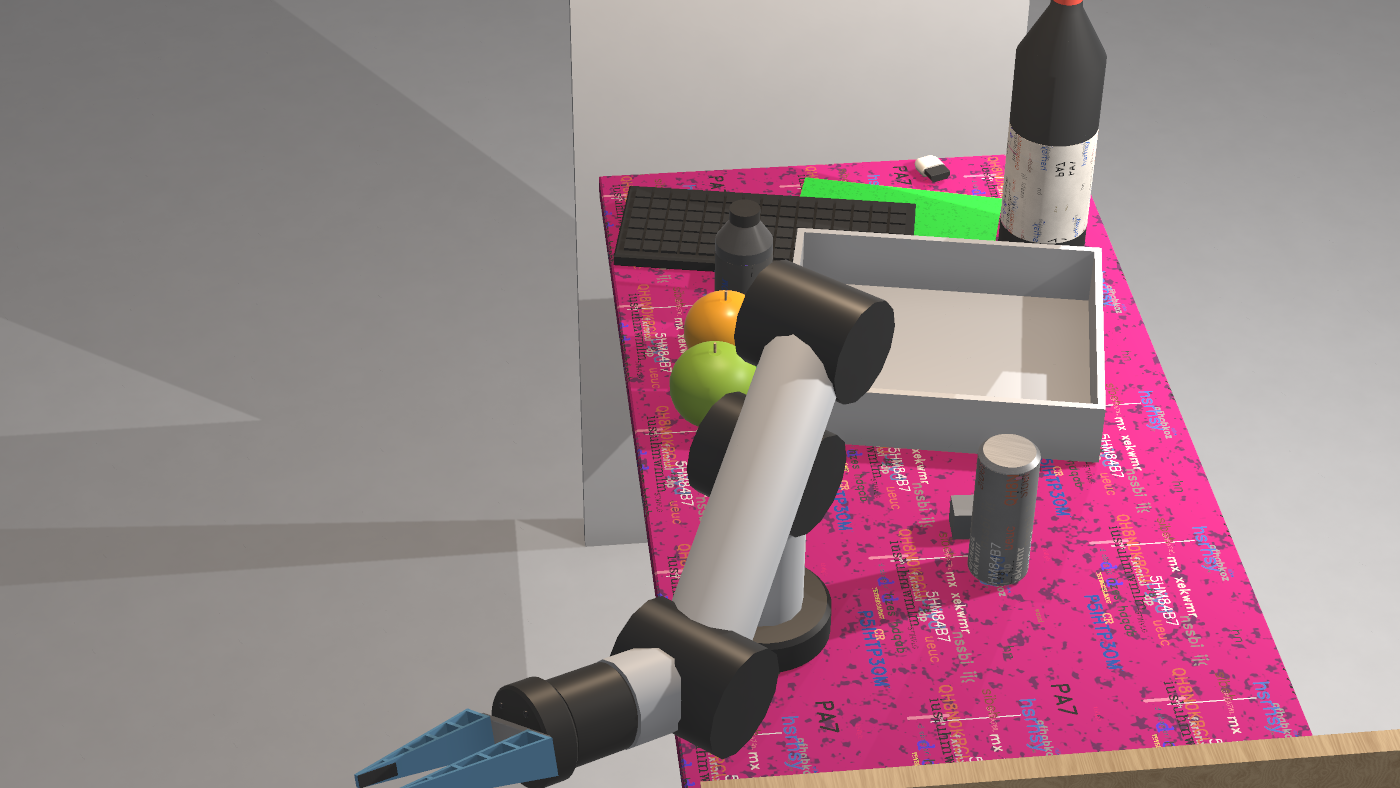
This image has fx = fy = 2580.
<question>What's the depth to the plug @ (932,168)? [meters]</question>
<answer>2.74 meters</answer>
<question>What's the depth to the bottle @ (742,248)? [meters]</question>
<answer>2.49 meters</answer>
<question>What's the depth to the spot at pixel (1297,149)? [meters]</question>
<answer>4.24 meters</answer>
<question>What's the depth to the bin @ (974,341)? [meters]</question>
<answer>2.51 meters</answer>
<question>What's the depth to the can @ (1003,509)? [meters]</question>
<answer>2.18 meters</answer>
<question>What's the depth to the spot at pixel (745,284)? [meters]</question>
<answer>2.51 meters</answer>
